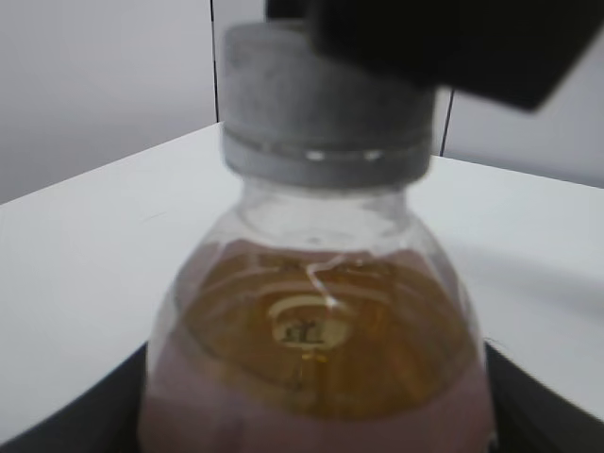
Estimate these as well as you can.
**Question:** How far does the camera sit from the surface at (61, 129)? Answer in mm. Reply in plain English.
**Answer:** 602 millimetres, roughly.

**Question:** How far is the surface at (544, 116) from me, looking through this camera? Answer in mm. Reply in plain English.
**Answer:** It's roughly 561 millimetres from the lens.

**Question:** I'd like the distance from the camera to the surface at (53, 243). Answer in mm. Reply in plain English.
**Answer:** Around 404 millimetres.

